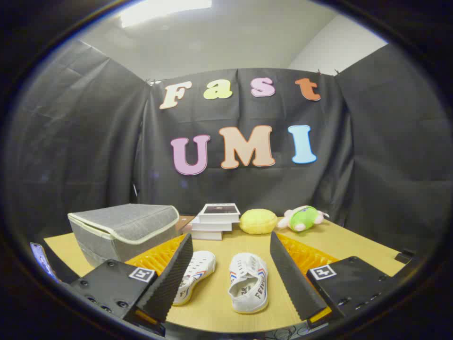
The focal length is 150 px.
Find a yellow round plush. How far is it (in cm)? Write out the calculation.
Location: (259, 218)
Endpoints: (239, 221), (277, 221)
Size in the image = 277 - 239 = 38 px
Physical size: about 16.6 cm
Depth = focal length * physical size / size in the image = 150 * 16.6 / 38 = 65.5 cm
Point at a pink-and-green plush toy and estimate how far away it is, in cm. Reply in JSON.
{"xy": [305, 216], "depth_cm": 58.8}
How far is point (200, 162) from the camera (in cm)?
117.6
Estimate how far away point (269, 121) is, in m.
1.095
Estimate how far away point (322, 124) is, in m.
1.008
